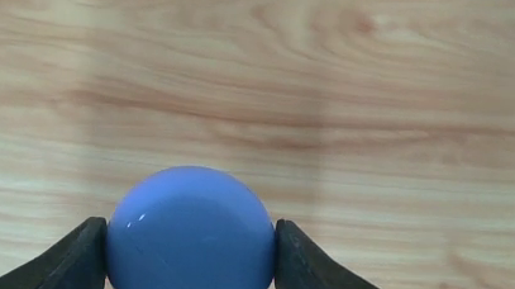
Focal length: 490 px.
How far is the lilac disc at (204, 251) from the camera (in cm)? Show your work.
Physical size ≈ 4.6 cm
Edge pixels: (106, 251), (273, 251)
Apparent size = 273 - 106 = 167 px
Depth = focal length × physical size / apparent size = 490 × 4.6 / 167 = 13.5 cm
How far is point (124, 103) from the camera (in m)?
0.227
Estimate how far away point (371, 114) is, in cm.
22.2
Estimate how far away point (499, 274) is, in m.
0.223
